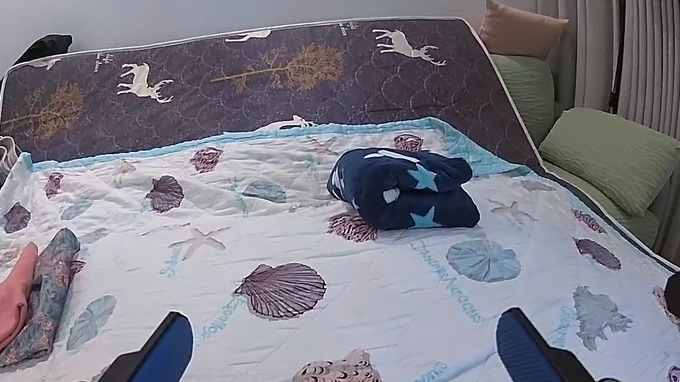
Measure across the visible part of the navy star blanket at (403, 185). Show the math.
Real size ≈ 12.7 cm
Endpoints: (403, 150), (403, 229)
Size in the image = 229 - 150 = 79 px
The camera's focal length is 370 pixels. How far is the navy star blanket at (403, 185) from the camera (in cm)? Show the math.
Distance = focal length · real size / size in the image = 370 · 12.7 / 79 = 59.5 cm
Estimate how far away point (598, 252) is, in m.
0.581
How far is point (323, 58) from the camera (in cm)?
121.9
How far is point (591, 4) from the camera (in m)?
1.080
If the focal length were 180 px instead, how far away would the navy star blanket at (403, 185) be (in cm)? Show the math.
Distance = focal length · real size / size in the image = 180 · 12.7 / 79 = 28.9 cm
